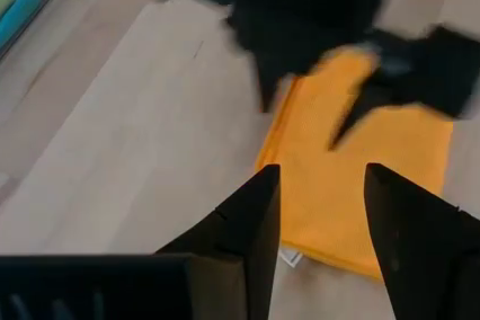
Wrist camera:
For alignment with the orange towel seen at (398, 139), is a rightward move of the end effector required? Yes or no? Yes
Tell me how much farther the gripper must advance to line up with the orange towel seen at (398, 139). 21.2 cm forward.
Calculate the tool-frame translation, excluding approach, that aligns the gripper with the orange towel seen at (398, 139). 9.3 cm right / 7.4 cm down.
